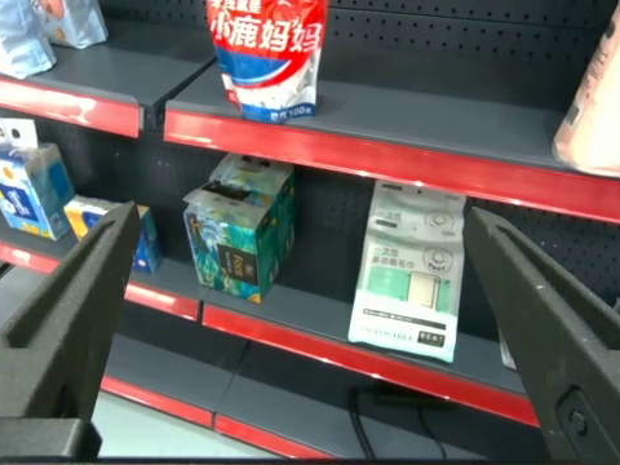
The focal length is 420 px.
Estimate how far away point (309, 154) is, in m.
0.484
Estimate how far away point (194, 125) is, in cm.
51.3
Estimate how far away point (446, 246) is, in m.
0.723
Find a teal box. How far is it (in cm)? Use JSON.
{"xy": [22, 172], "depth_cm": 76.7}
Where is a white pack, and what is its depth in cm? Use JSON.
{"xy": [407, 297], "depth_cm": 70.1}
